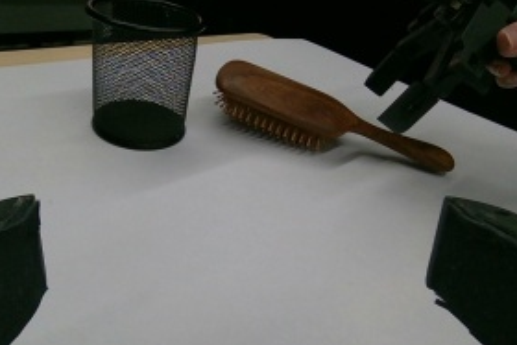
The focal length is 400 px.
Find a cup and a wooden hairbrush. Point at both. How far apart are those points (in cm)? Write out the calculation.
Cup: pixel (148, 30), depth ≈ 27.1 cm
Wooden hairbrush: pixel (274, 104), depth ≈ 36.8 cm
Gap across the image ≈ 10.3 cm
Depth gap = 36.8 - 27.1 = 9.7 cm
Distance = sqrt(gap across the image^2 + depth gap^2) = sqrt(10.3^2 + 9.7^2) = 14.1 cm
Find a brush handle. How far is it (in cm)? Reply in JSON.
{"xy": [416, 150], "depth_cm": 38.3}
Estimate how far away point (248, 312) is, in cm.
22.4
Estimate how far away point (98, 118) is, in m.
0.332
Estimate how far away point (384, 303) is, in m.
0.247
